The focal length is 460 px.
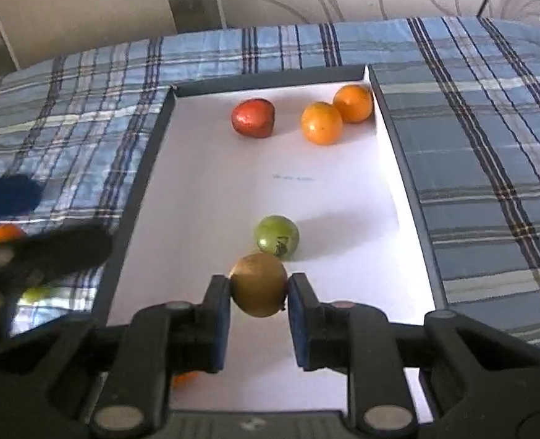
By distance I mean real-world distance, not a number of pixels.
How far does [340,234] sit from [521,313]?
12.5 centimetres

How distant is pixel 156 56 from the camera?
47.6 centimetres

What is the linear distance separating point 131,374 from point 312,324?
0.144ft

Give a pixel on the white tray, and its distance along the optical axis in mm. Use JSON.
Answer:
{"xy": [199, 190], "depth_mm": 337}

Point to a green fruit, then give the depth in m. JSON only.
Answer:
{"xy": [276, 235], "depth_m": 0.263}

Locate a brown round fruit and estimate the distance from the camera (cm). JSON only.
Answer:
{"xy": [257, 284], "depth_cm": 13.2}

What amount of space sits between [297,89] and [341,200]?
0.120 m

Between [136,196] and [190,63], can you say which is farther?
[190,63]

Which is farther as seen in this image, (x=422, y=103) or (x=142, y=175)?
(x=422, y=103)

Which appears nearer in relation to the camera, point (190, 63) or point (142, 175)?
point (142, 175)

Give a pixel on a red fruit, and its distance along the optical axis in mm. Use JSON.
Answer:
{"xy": [253, 117], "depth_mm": 353}

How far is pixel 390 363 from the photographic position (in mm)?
74

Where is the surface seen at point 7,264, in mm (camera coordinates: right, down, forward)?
(-79, 15, 123)

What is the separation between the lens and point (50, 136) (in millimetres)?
430

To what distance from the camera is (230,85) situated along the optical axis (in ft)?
1.244

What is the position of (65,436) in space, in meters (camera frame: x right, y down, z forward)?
(-0.026, 0.029, 0.052)

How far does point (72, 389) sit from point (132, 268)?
204mm

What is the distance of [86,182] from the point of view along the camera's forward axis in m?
0.367

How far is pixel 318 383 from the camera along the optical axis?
224mm

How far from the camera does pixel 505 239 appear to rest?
27.0cm

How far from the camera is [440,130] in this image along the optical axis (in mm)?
351
